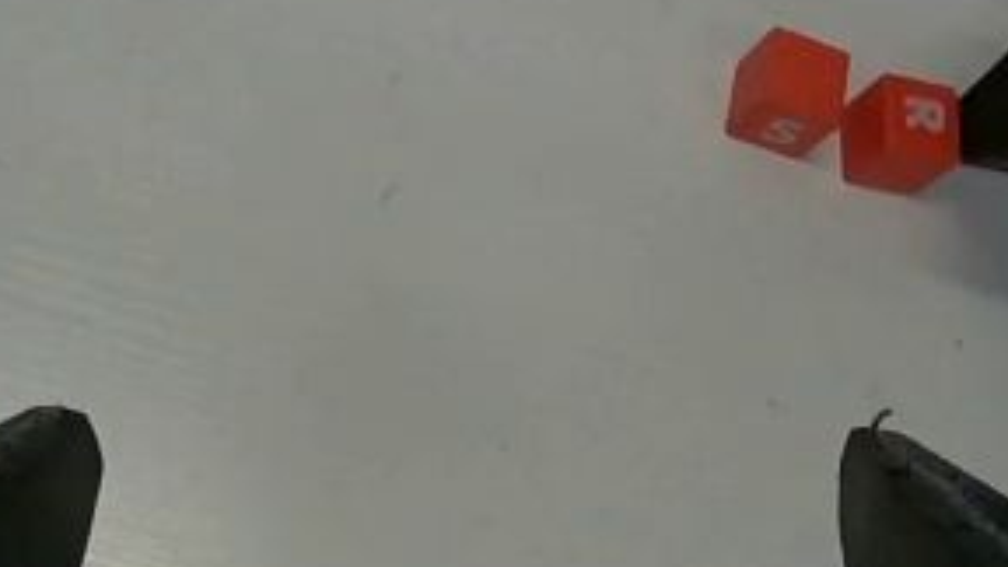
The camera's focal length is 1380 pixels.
Quick check: is the red block seen at 789,82 too wide for fingers that open to 0.8 inches? Yes or no? Yes
Does the red block seen at 789,82 have to shift right or left so it's in the horizontal middle of the photo? Left
